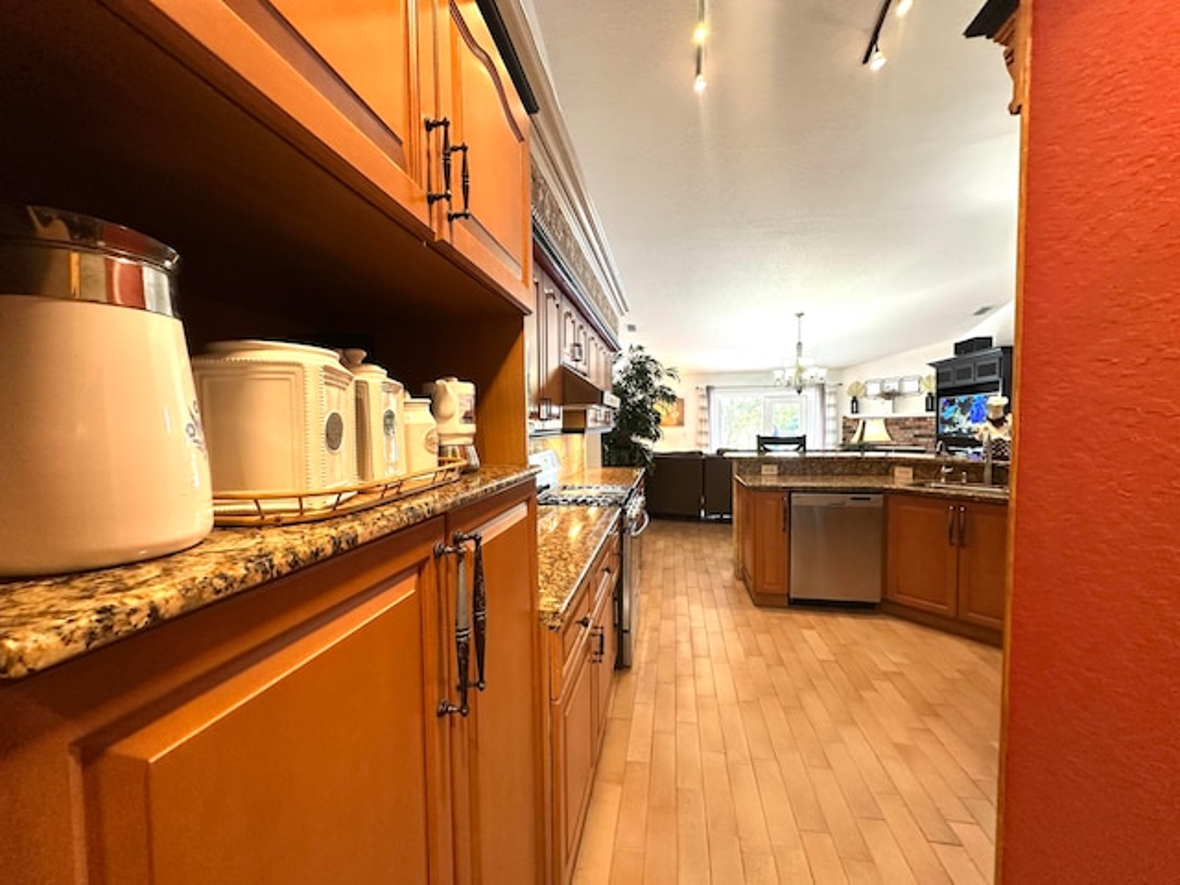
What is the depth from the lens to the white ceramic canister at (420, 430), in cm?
89.1
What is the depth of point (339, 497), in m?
0.53
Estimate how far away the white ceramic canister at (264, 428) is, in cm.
54.8
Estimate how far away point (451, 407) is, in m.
1.03
